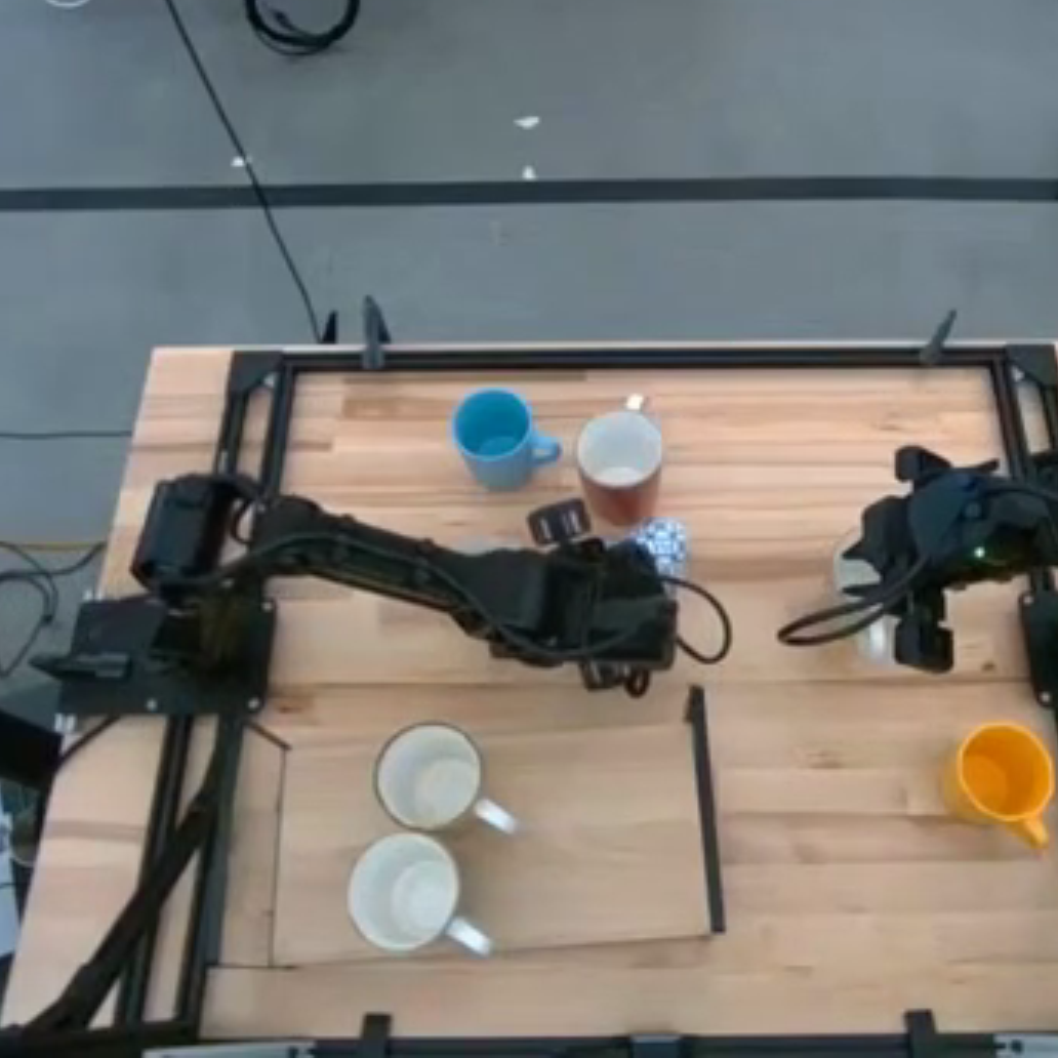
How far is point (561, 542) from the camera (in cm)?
91.0
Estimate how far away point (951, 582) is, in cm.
76.4
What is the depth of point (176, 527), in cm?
68.2
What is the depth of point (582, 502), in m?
0.904
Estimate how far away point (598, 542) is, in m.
0.934
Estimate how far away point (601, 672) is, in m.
0.926
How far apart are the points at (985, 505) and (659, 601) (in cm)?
27.1
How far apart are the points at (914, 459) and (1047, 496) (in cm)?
14.1
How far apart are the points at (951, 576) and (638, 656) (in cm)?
25.4
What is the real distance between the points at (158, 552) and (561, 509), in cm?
34.8
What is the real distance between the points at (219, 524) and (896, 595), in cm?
52.0
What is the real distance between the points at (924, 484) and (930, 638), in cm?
12.6
